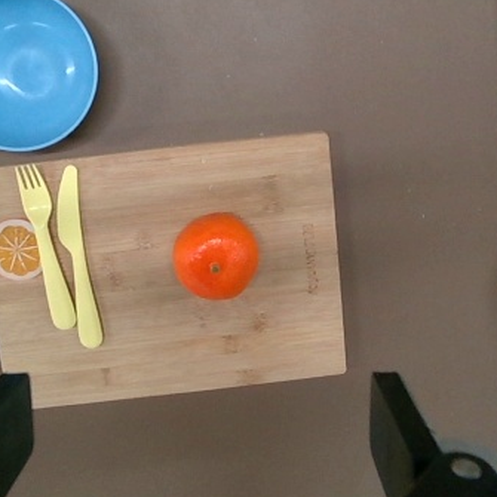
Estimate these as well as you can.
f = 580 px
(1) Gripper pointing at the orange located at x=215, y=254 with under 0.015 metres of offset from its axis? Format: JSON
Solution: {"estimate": false}
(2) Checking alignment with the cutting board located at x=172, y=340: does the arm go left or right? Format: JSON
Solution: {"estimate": "left"}
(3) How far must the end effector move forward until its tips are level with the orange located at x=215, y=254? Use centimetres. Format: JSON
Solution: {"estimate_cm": 31.0}
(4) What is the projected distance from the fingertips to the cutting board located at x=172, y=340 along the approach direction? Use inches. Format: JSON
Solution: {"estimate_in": 14.6}
